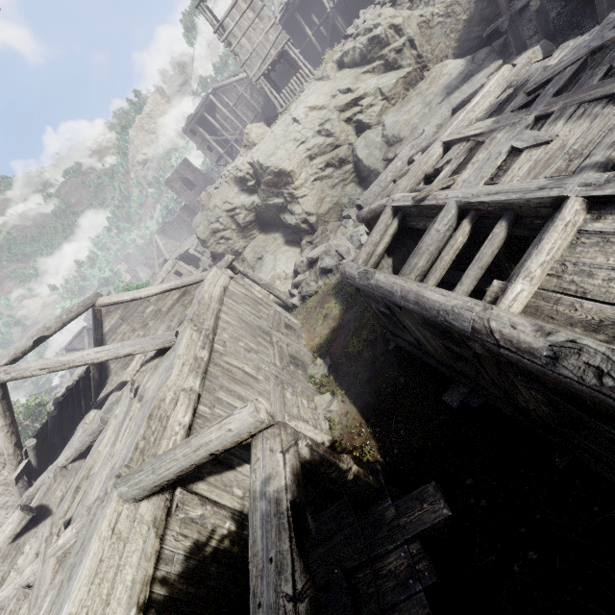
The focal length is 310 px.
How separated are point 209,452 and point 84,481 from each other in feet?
14.3

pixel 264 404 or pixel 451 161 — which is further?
pixel 451 161

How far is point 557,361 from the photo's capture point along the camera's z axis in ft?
10.3

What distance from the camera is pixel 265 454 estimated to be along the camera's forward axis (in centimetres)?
380

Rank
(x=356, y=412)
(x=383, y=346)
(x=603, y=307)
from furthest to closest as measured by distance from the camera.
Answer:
(x=383, y=346) > (x=356, y=412) > (x=603, y=307)

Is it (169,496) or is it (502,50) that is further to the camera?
(502,50)

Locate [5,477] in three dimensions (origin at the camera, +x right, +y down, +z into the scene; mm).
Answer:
(-11487, 6446, 11688)

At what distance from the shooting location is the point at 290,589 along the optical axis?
268 cm

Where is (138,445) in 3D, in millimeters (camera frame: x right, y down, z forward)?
(-2749, 2247, 5012)

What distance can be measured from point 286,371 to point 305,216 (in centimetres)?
1028

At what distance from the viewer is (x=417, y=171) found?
8023 mm

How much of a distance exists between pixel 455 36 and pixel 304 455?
22526mm

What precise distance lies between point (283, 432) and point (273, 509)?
3.24ft

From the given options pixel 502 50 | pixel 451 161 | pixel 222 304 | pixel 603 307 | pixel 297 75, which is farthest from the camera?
pixel 297 75

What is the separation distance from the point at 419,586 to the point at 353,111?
19.3 m

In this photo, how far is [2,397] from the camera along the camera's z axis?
8.77 metres

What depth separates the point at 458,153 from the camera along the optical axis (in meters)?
7.26

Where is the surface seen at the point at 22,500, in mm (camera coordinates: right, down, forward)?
(-9642, 6520, 10406)

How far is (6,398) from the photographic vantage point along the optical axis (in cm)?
890

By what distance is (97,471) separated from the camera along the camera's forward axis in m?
6.16

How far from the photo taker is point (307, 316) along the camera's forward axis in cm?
1483

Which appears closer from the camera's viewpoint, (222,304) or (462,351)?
(462,351)

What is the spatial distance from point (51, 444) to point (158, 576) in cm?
1065
